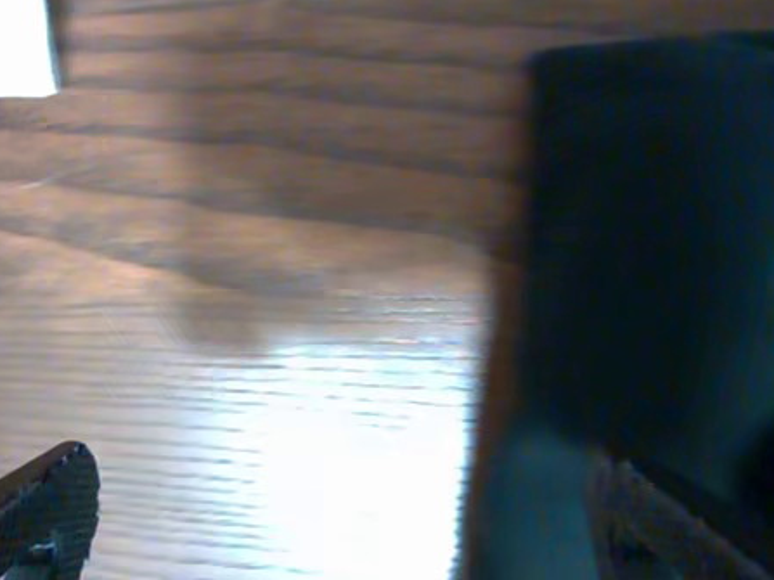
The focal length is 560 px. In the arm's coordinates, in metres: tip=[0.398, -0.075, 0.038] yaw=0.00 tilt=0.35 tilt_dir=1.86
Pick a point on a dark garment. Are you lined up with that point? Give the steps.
Dark garment: pixel (698, 352)
Where the gripper would land: (344, 380)
Offset right in the picture ≈ 0.083 m
Offset up in the picture ≈ 0.011 m
Picture right, in the arm's axes = (cos(yaw), sin(yaw)) = (cos(0.00), sin(0.00)) = (1.000, 0.000)
Picture up, in the arm's axes = (-sin(yaw), cos(yaw)) = (0.000, 1.000)
Move = offset right * picture right + offset up * picture up = 0.083 * (1.000, 0.000) + 0.011 * (0.000, 1.000) = (0.083, 0.011) m
New position = tip + move = (0.398, -0.075) + (0.083, 0.011) = (0.481, -0.064) m
Length of the move = sqrt(0.083^2 + 0.011^2) = 0.084 m
Lined up (within 0.02 m)? 0.084 >= 0.02, so no
